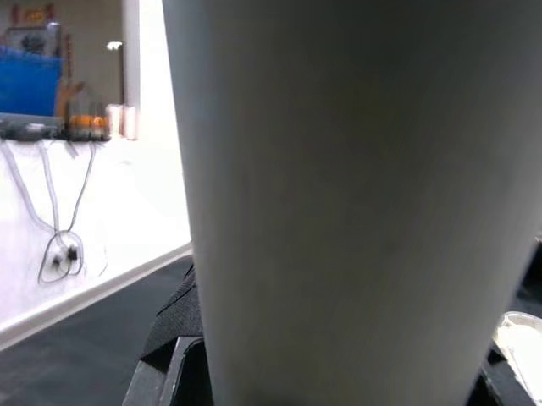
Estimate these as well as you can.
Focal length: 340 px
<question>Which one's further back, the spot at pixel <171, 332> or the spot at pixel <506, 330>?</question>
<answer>The spot at pixel <506, 330> is the more distant one.</answer>
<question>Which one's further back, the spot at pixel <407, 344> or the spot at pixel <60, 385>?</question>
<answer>The spot at pixel <60, 385> is the more distant one.</answer>
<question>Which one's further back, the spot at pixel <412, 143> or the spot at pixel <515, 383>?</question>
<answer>The spot at pixel <515, 383> is the more distant one.</answer>
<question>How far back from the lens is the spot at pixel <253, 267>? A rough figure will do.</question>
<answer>I'd estimate 0.05 m.</answer>
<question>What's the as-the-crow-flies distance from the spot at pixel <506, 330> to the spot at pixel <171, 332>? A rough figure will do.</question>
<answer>Close to 0.50 m.</answer>
